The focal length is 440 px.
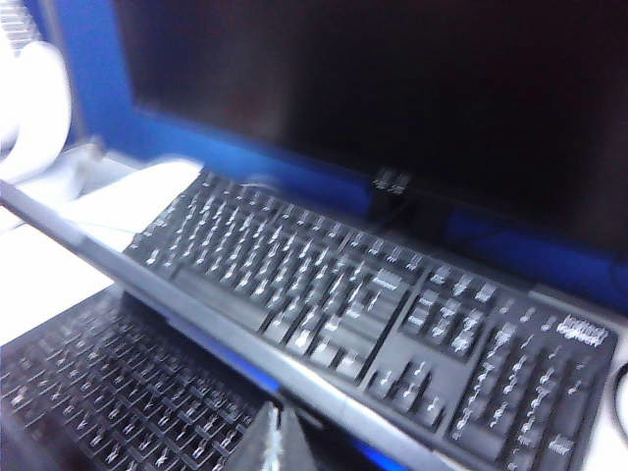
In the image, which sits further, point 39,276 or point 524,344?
point 39,276

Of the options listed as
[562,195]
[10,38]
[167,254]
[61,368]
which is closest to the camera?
[562,195]

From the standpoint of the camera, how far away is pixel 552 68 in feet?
0.848

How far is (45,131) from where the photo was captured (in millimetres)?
588

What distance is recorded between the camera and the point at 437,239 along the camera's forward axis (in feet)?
1.383

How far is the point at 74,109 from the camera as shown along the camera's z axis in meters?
0.819

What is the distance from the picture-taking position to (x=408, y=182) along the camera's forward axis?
350 millimetres

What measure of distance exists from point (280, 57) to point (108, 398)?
0.290 m

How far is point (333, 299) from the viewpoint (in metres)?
0.390

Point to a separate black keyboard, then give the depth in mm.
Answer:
(392,305), 378 mm

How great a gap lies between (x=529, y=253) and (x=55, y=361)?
44.4 centimetres

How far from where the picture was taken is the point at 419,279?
0.390 meters

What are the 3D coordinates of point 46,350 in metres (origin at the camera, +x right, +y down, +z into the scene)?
(-0.220, 0.094, 0.360)

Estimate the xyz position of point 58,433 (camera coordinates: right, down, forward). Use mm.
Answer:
(-177, 135, 303)

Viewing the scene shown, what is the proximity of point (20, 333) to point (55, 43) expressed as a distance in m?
0.560

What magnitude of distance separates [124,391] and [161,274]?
0.435 feet

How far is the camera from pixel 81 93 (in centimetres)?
79.0

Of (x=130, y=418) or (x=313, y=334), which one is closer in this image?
(x=130, y=418)
